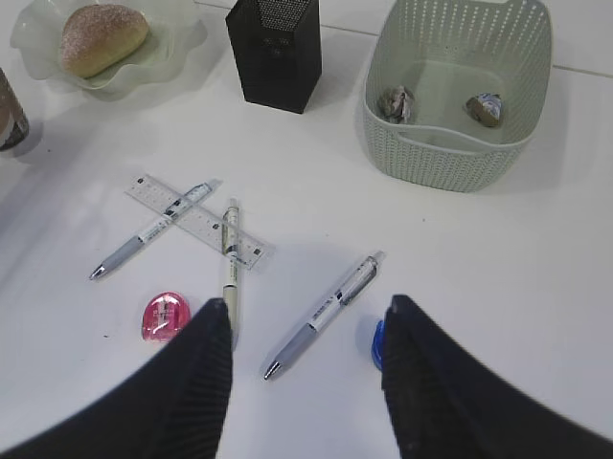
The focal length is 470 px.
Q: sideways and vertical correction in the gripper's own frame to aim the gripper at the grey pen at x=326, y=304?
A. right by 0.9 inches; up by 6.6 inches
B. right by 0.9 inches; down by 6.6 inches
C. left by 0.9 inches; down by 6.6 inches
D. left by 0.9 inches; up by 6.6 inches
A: B
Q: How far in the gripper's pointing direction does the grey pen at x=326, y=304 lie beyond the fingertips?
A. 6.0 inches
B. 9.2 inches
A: B
